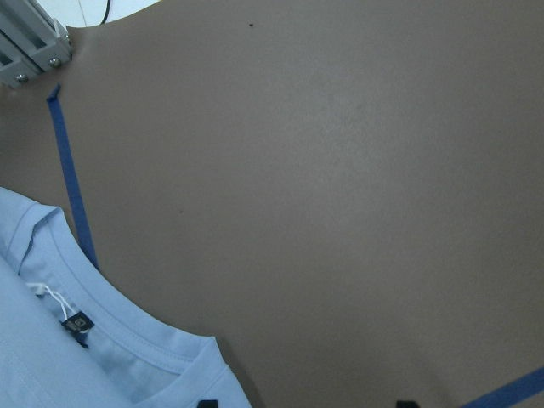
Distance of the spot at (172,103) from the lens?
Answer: Depth: 324 mm.
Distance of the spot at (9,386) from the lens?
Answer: Depth: 257 mm.
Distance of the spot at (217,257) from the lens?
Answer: Depth: 268 mm.
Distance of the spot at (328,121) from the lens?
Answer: Depth: 293 mm.
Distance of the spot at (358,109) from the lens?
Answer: Depth: 292 mm.
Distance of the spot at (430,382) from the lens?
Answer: Depth: 218 mm.
